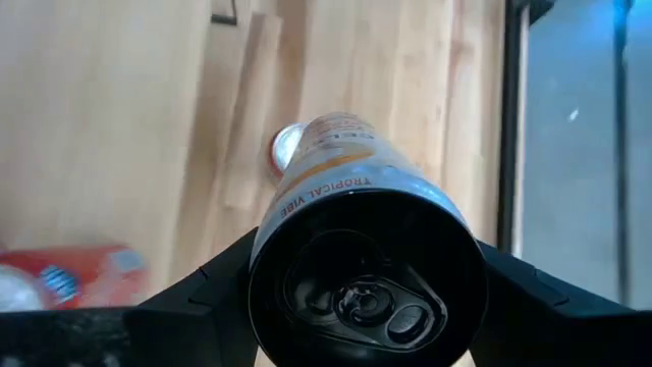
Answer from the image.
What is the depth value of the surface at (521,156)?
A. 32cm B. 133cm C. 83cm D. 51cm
D
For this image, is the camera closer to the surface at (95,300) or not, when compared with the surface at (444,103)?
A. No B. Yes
B
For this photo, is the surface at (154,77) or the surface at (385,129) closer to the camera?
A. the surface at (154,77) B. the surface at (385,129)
A
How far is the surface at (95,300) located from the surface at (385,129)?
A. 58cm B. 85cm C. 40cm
C
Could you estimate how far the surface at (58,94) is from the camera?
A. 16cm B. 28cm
B
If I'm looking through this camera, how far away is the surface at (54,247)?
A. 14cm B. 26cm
B
